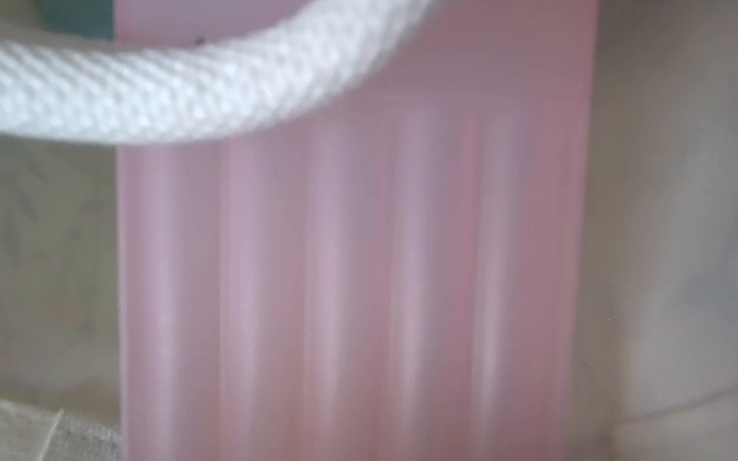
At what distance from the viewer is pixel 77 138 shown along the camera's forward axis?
0.171 feet

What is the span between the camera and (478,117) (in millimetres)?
60

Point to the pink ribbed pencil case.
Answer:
(351, 272)

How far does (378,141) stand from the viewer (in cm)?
5.7

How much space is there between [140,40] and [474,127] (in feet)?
0.136

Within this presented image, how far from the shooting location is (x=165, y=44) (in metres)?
0.053

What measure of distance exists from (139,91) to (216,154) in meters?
0.010

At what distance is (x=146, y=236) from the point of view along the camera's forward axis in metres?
0.054

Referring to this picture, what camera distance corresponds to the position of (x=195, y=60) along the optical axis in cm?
5.1

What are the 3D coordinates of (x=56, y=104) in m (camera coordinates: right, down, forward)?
(-0.035, -0.013, 0.049)

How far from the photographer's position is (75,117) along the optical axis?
1.96 inches

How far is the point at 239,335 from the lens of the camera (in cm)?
5.9

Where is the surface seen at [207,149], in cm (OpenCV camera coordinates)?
(-2.0, -0.9, 5.4)
